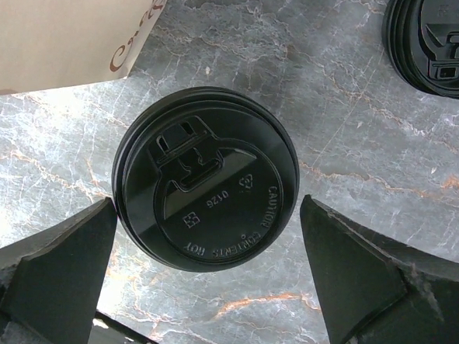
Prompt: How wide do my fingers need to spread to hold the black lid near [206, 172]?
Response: approximately 8.1 cm

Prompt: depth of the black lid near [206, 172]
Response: approximately 14.2 cm

